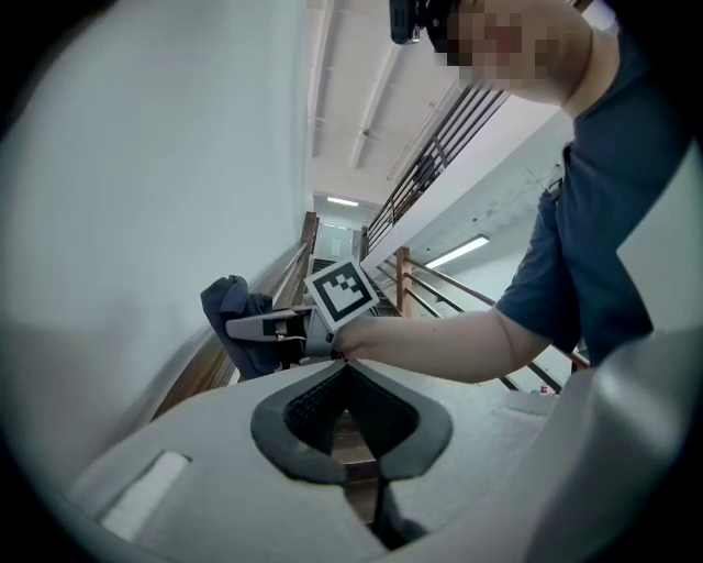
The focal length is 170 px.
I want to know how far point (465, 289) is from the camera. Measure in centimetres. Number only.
121.6
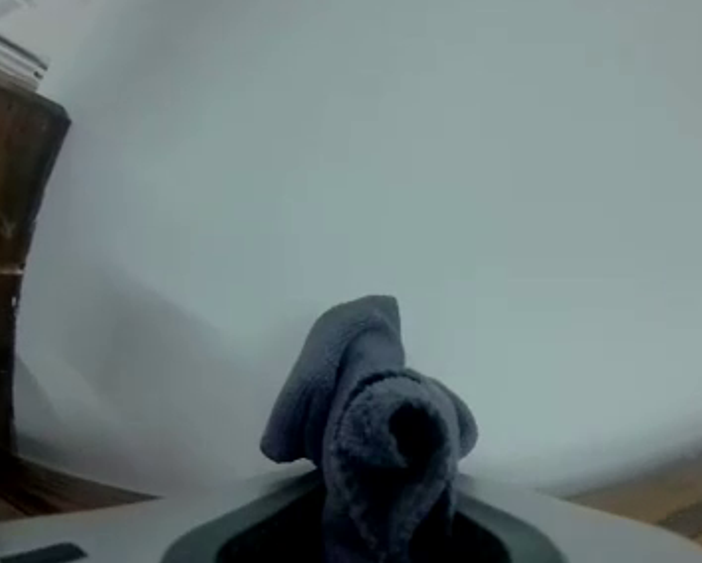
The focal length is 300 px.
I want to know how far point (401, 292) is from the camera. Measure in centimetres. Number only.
14.7
